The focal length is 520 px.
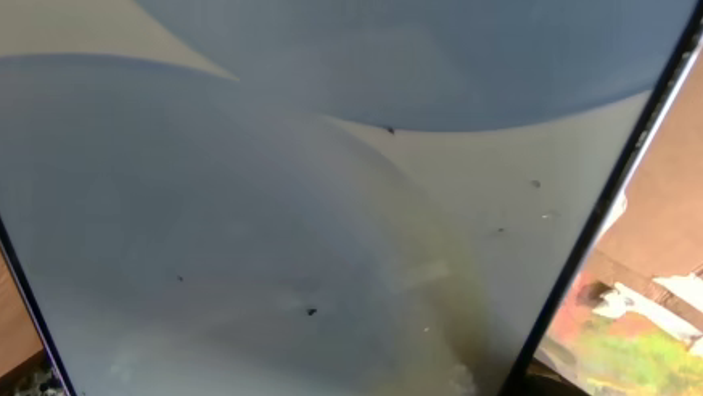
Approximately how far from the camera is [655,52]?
56 mm

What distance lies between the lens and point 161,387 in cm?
8.0

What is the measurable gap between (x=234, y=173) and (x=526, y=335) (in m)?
0.048

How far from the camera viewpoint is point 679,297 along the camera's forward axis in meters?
0.987

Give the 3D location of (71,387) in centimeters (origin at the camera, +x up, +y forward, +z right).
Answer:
(-3.0, 7.9, -4.5)

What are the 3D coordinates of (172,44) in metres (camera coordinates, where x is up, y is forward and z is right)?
(0.016, 0.051, -0.018)

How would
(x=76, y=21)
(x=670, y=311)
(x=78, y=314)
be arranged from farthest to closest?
(x=670, y=311)
(x=78, y=314)
(x=76, y=21)

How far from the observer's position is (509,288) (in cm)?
7.3

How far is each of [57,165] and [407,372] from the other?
58 millimetres

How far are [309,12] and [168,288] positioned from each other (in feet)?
0.135

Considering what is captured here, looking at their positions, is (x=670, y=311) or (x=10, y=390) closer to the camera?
(x=10, y=390)

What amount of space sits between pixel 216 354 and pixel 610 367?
4.000ft

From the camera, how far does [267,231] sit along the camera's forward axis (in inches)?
2.55

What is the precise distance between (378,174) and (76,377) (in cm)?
5.8

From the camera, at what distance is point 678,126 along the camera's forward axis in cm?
82.7

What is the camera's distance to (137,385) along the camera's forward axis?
3.14 inches

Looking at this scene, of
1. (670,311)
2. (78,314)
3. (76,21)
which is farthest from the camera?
(670,311)

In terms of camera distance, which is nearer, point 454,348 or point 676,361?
point 454,348

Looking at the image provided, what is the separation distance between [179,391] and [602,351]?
1.180 metres

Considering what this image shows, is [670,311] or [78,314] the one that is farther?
[670,311]

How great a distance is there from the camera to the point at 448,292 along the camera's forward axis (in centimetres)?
7.3

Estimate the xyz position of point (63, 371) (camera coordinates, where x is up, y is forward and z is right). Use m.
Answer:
(-0.027, 0.078, -0.046)

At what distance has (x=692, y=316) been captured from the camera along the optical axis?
1004 mm
